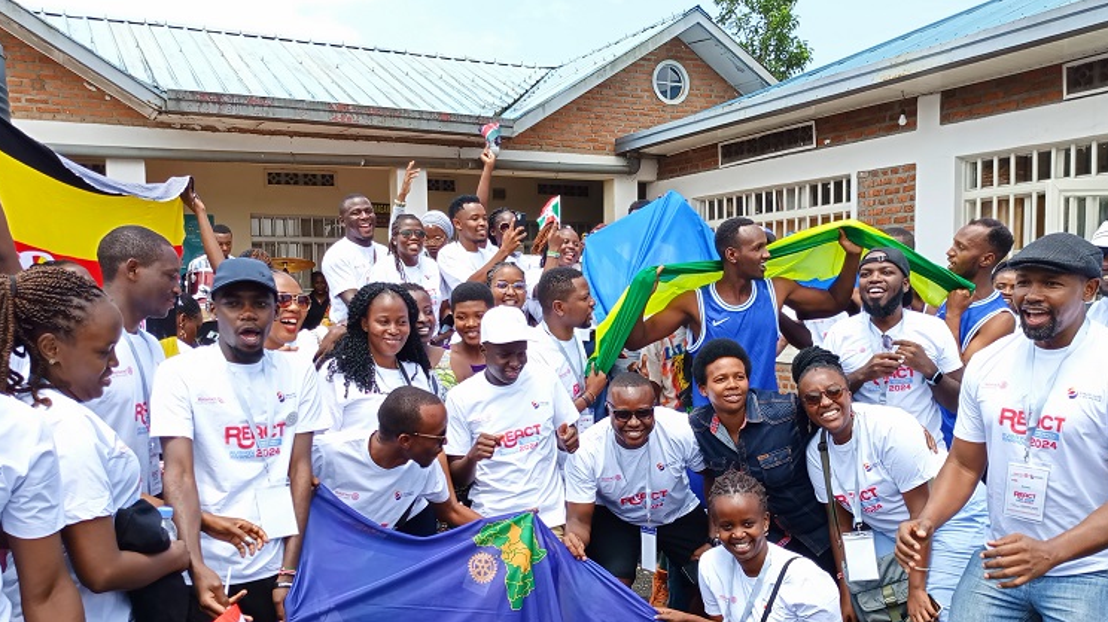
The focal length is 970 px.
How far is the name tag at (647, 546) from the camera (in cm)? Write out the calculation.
Edges: (649, 527), (649, 571)
Real size ≈ 14.0 cm
Apparent size = 571 − 527 = 44 px
Depth = focal length × real size ÷ apparent size = 970 × 14.0 ÷ 44 = 308.6 cm
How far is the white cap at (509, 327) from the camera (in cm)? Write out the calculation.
Edges: (480, 329), (532, 329)
Real size ≈ 19.5 cm
Apparent size = 532 − 480 = 52 px
Depth = focal length × real size ÷ apparent size = 970 × 19.5 ÷ 52 = 363.8 cm
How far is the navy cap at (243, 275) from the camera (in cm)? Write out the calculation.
Edges: (211, 286), (276, 286)
Real size ≈ 17.1 cm
Apparent size = 276 − 211 = 65 px
Depth = focal length × real size ÷ apparent size = 970 × 17.1 ÷ 65 = 255.2 cm
